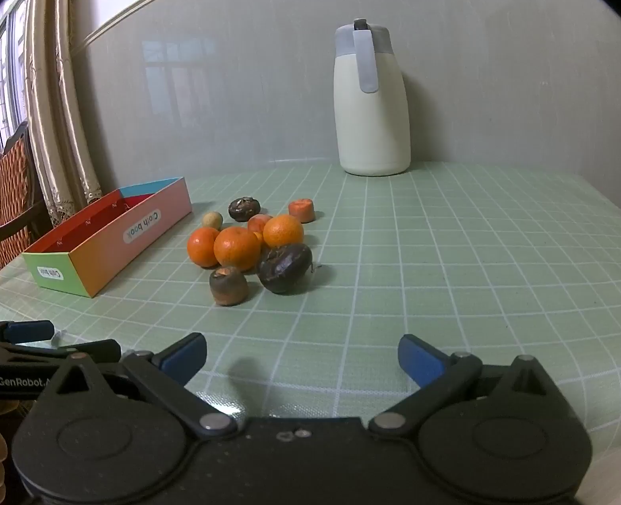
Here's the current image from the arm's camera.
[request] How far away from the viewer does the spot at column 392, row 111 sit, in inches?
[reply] ~16.7 inches
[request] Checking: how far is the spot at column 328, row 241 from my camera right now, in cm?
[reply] ~30.1 centimeters
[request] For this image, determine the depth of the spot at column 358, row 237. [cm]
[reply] ~30.2 centimeters
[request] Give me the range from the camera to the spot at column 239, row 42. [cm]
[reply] ~52.0 centimeters
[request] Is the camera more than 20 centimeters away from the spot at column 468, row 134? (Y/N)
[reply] Y
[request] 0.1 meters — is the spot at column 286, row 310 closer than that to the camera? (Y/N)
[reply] N
